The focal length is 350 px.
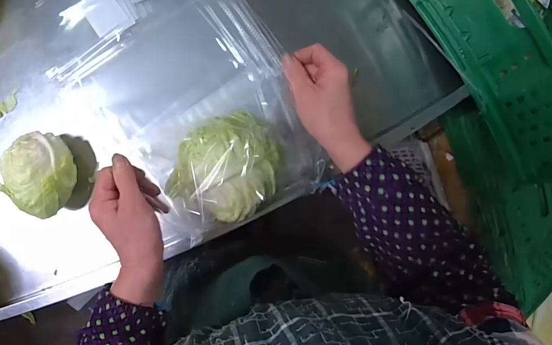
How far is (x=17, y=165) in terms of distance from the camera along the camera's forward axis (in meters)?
0.358

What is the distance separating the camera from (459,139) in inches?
31.30

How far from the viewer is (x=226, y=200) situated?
15.66 inches

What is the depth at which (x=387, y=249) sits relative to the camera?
0.370m

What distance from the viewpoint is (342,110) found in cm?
34.8

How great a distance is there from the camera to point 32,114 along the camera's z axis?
46.4cm

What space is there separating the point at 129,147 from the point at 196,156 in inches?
6.37

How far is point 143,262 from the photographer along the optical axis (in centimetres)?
31.6

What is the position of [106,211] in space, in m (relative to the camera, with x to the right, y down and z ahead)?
(-0.159, 0.040, 0.306)

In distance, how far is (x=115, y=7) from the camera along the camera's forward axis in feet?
1.524

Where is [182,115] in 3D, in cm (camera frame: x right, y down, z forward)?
(-13.6, -8.2, 49.3)

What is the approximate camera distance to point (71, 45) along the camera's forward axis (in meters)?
0.460

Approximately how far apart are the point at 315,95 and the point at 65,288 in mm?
465

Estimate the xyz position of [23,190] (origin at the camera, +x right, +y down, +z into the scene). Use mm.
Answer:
(-320, 33, 367)
